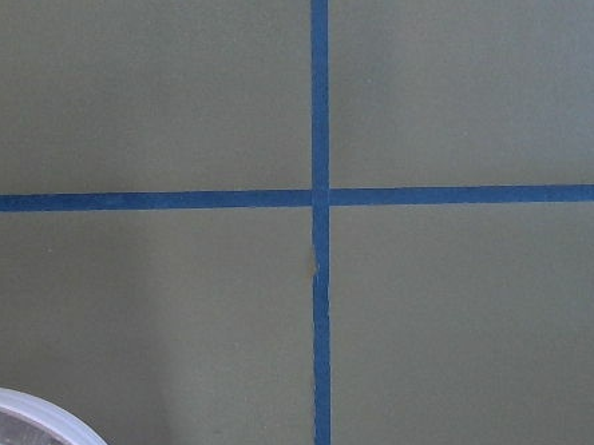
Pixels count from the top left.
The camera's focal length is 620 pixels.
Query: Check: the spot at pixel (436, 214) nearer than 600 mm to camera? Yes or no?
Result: yes
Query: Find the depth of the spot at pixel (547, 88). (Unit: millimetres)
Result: I'd say 380 mm.
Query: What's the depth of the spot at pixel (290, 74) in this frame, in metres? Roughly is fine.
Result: It's roughly 0.36 m from the lens.
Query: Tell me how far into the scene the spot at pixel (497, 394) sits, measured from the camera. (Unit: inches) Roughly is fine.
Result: Maybe 15 in.
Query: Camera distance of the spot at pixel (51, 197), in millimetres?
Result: I'd say 354 mm.
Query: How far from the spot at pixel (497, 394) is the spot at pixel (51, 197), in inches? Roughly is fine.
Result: Best guess: 12 in.
